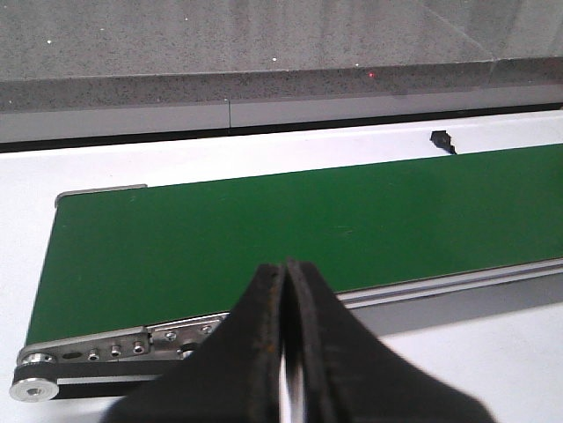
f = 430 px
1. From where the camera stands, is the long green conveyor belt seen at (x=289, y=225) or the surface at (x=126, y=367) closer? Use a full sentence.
Between the long green conveyor belt seen at (x=289, y=225) and the surface at (x=126, y=367), the one more in the foreground is the surface at (x=126, y=367).
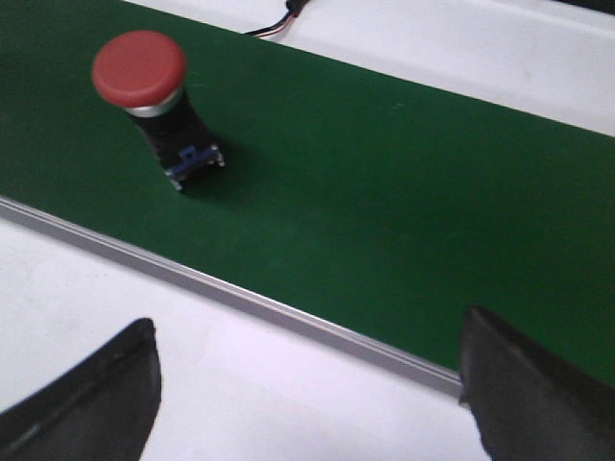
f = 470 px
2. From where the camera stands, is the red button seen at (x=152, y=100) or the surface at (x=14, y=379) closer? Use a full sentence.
Between the red button seen at (x=152, y=100) and the surface at (x=14, y=379), the one more in the foreground is the red button seen at (x=152, y=100).
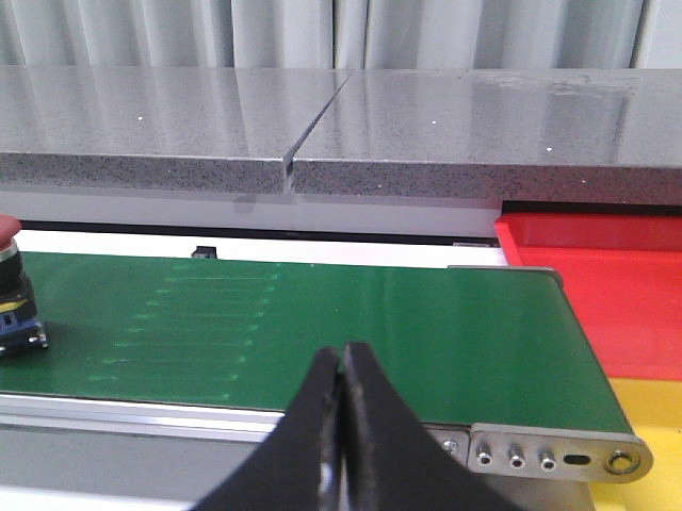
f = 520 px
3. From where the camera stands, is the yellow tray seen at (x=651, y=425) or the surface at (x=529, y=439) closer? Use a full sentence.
Between the yellow tray seen at (x=651, y=425) and the surface at (x=529, y=439), the one more in the foreground is the surface at (x=529, y=439).
